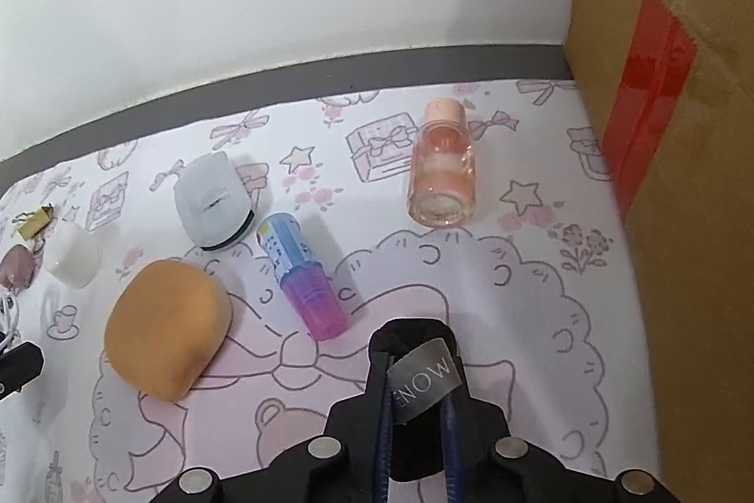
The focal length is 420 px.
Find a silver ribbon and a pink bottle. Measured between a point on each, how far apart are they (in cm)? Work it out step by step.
Silver ribbon: pixel (425, 375), depth ≈ 10.1 cm
Pink bottle: pixel (441, 165), depth ≈ 17.1 cm
Offset across the image ≈ 6.9 cm
Depth offset = 17.1 − 10.1 = 7.0 cm
Total distance = √(offset across the image² + depth offset²) = √(6.9² + 7.0²) = 9.8 cm
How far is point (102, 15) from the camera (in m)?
0.208
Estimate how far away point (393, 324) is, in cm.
13.9
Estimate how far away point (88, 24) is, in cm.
21.1
